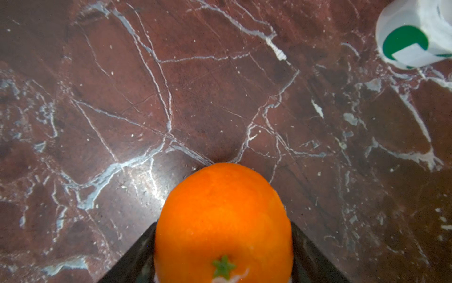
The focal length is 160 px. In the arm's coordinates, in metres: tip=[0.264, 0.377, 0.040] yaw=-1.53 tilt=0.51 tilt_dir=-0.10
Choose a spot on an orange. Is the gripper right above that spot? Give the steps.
Orange: pixel (223, 219)
Spot straight below the gripper: (223, 230)
Error right in the image ≈ -0.001 m
Error up in the image ≈ 0.018 m
Image right, in the arm's axes = (cos(yaw), sin(yaw)) = (cos(-1.53), sin(-1.53)) = (0.041, -0.999)
Image up, in the arm's axes = (-sin(yaw), cos(yaw)) = (0.999, 0.041)
Move = error right × image right + error up × image up = -0.001 × (0.041, -0.999) + 0.018 × (0.999, 0.041) = (0.018, 0.002) m
Goal = tip + move = (0.264, 0.377) + (0.018, 0.002) = (0.282, 0.379) m
Length of the move = √(0.018² + 0.002²) = 0.018 m
Lined up (within 0.02 m)? 0.018 < 0.02, so yes
